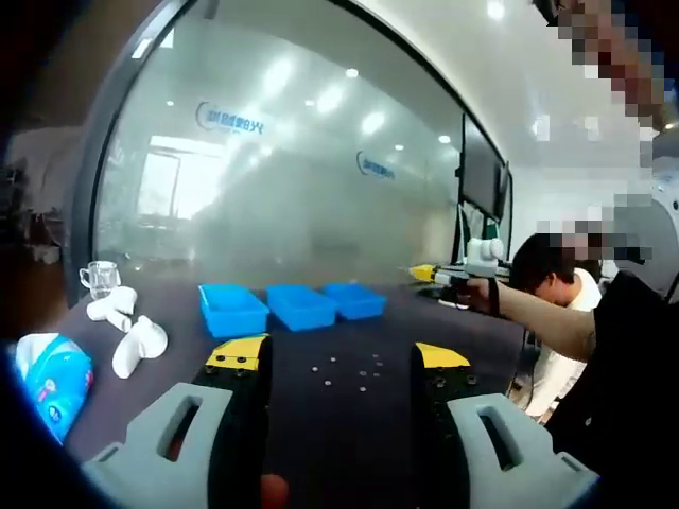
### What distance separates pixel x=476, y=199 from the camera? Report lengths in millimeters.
845 millimeters.

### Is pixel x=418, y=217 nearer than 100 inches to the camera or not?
Yep.

